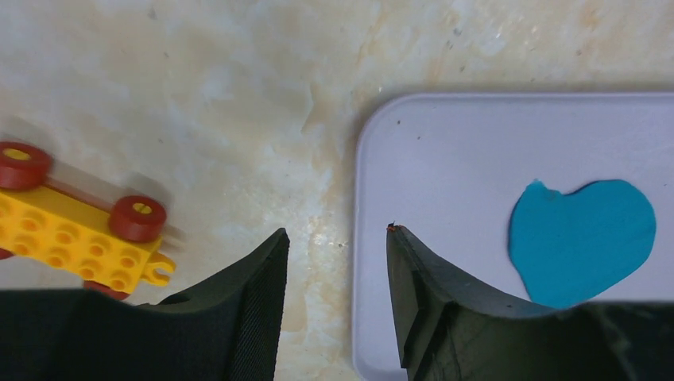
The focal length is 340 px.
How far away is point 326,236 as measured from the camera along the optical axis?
22.3 centimetres

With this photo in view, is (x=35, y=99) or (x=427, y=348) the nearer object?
(x=427, y=348)

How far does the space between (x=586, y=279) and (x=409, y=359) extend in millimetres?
217

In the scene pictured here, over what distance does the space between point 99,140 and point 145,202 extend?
0.04m

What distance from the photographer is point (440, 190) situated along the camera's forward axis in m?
0.21

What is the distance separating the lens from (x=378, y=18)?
6.92 inches

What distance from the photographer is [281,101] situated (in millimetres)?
188

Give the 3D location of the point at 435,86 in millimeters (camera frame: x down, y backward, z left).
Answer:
(-58, -191, -52)

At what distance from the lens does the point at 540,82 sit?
0.20 metres

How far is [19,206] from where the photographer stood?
0.559ft

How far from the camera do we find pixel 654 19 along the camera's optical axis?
0.19 m

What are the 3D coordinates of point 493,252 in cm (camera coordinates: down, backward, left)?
(4.3, -23.7, -10.4)

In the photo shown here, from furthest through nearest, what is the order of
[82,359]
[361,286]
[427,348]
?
[361,286] > [427,348] > [82,359]

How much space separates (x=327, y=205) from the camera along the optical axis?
0.21 meters

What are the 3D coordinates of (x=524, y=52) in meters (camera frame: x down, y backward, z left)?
(-0.077, -0.189, -0.101)

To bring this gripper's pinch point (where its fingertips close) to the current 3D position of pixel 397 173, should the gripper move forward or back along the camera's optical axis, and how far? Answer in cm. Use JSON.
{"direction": "forward", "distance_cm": 6.0}

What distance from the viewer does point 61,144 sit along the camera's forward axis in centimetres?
18.7

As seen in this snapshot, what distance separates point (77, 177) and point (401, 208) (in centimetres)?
19.2

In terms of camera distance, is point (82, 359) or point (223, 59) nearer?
point (82, 359)

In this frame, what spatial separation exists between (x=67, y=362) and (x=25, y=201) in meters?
0.20

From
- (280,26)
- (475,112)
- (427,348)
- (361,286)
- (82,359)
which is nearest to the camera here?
(82,359)

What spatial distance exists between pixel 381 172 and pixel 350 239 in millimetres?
50

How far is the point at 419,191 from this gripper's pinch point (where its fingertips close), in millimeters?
83

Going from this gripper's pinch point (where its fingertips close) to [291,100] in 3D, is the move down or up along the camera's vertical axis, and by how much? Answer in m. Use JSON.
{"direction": "up", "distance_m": 0.069}

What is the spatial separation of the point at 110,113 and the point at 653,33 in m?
0.30

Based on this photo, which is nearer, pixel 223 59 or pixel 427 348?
pixel 427 348

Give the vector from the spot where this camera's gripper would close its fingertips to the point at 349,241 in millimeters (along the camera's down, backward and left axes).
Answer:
(14, -77, -4)
